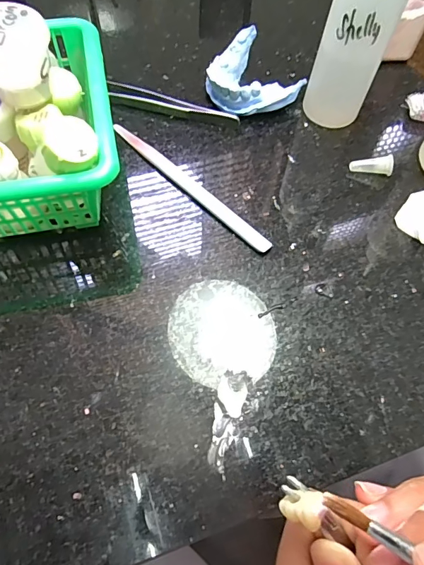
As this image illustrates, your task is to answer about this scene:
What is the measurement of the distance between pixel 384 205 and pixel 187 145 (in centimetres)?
13.5

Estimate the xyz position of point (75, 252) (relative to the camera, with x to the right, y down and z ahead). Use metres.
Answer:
(-0.078, -0.017, 0.233)

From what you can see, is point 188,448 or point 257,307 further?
point 257,307

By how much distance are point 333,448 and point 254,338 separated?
6.4 centimetres

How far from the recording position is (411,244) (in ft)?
0.803

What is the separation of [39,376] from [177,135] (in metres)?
0.178

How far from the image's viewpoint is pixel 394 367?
209 mm

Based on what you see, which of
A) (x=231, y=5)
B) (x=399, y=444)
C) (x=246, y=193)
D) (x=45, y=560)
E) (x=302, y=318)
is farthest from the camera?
(x=231, y=5)

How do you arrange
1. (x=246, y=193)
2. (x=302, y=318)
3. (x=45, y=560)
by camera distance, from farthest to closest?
(x=246, y=193), (x=302, y=318), (x=45, y=560)

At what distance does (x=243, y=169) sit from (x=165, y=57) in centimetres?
12.8

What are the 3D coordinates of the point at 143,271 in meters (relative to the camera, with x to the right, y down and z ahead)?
(-0.039, -0.006, 0.229)

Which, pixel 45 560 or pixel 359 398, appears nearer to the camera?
pixel 45 560

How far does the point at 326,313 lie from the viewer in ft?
0.727

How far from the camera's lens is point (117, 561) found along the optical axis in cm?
16.6

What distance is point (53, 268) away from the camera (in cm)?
22.8

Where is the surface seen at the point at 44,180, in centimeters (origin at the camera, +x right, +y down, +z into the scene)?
(-7.8, -4.8, 19.0)

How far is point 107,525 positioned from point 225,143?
0.231 meters

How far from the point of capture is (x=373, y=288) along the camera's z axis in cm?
23.0

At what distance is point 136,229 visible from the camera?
24.3 cm

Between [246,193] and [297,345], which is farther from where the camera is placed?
[246,193]

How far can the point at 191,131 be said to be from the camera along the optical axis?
28.2cm

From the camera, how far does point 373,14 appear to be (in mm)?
220

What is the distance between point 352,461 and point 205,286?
0.112 meters
